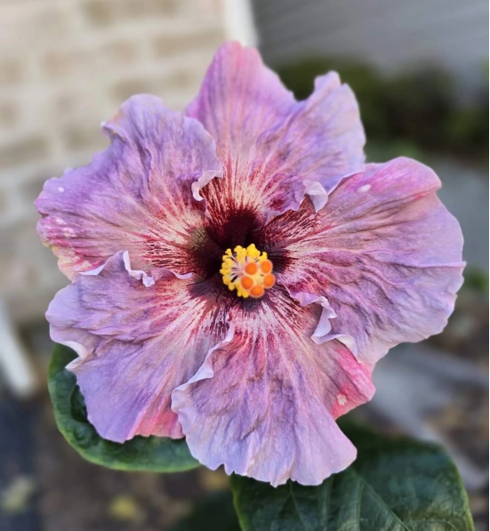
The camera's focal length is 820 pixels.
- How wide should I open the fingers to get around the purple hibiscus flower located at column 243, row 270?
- The width of the purple hibiscus flower located at column 243, row 270 is 149 mm.
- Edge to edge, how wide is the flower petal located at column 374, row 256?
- For the flower petal located at column 374, row 256, the width is 71 mm.
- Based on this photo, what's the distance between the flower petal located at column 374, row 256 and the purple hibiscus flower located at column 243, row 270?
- The 3D distance between the flower petal located at column 374, row 256 and the purple hibiscus flower located at column 243, row 270 comes to 49 mm.
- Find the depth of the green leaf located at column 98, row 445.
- The camera sees the green leaf located at column 98, row 445 at a depth of 326 mm.
